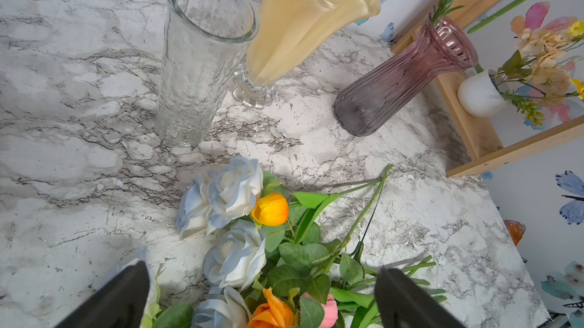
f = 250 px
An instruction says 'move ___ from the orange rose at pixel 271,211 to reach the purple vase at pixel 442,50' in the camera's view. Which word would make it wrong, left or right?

Left.

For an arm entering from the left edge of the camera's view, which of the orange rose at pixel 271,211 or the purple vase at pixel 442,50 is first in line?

The orange rose.

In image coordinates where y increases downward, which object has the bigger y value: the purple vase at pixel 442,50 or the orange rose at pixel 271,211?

The orange rose.

